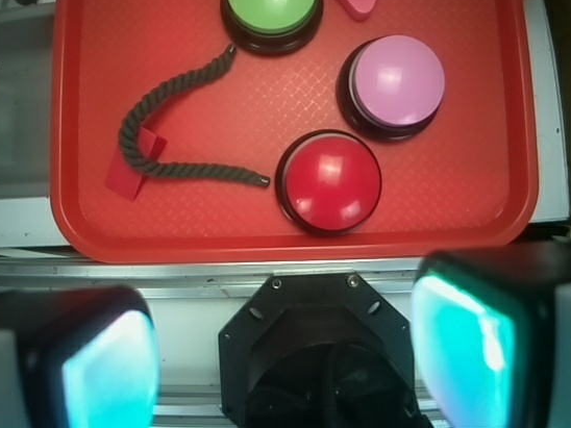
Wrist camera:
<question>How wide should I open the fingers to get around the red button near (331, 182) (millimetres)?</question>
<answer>Around 80 mm</answer>
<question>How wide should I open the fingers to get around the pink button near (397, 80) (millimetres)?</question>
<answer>Around 72 mm</answer>
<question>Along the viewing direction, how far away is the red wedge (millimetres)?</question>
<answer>Around 281 mm</answer>
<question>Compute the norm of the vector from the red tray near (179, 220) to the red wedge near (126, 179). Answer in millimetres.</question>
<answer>Around 55 mm</answer>
